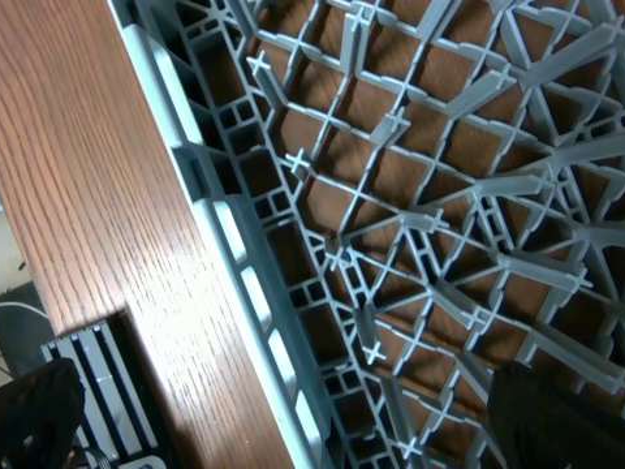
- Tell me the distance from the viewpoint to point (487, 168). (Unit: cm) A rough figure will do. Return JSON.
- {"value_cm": 29}
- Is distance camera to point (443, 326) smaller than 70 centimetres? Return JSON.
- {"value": true}
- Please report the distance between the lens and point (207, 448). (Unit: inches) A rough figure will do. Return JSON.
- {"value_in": 13}
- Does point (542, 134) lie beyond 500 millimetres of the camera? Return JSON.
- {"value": false}
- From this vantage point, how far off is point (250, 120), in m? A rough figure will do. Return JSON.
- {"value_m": 0.29}
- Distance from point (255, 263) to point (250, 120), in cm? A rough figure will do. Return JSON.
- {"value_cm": 10}
